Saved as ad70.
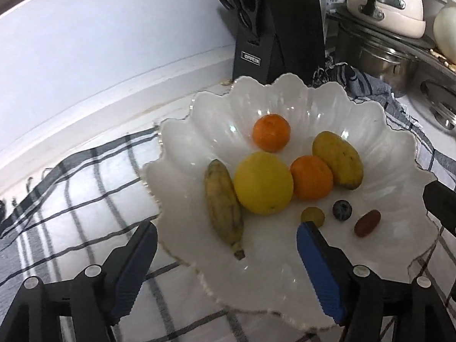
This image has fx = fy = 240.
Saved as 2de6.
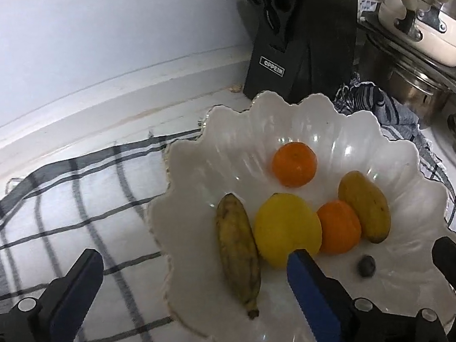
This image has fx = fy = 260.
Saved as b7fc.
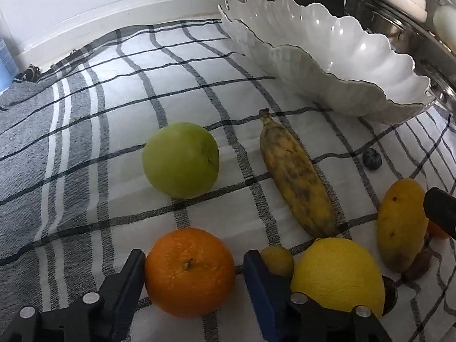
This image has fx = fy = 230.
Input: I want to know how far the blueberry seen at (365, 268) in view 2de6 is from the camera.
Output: around 7.4 in
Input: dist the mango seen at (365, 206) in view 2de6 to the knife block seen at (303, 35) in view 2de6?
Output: around 7.4 in
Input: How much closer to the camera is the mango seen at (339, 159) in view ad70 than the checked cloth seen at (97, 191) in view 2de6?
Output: 1.5 in
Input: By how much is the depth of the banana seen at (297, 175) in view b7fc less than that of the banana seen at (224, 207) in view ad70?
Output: 2.9 in
